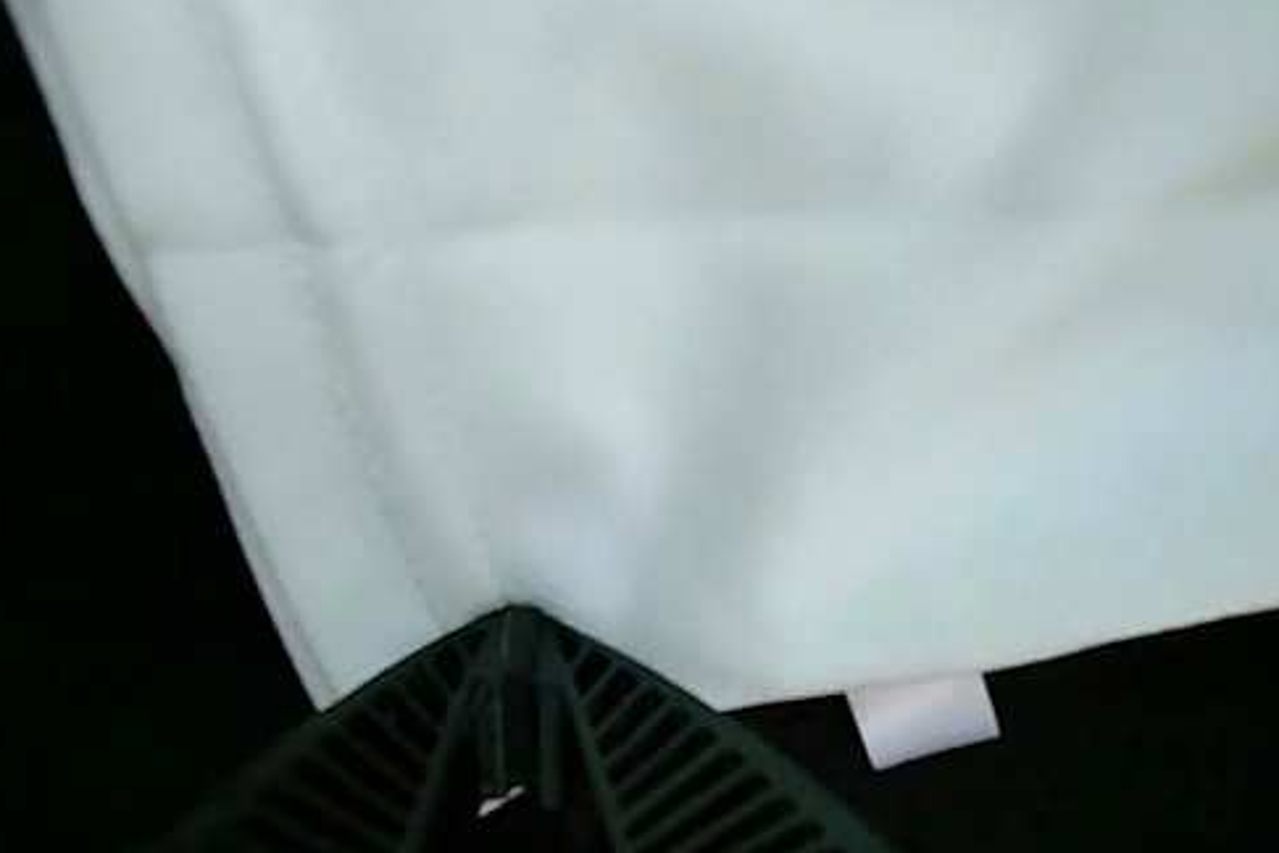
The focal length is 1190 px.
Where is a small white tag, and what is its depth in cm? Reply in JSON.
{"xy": [922, 720], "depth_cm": 15.8}
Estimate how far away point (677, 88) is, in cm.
13.9
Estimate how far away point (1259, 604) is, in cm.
15.3
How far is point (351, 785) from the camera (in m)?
0.105
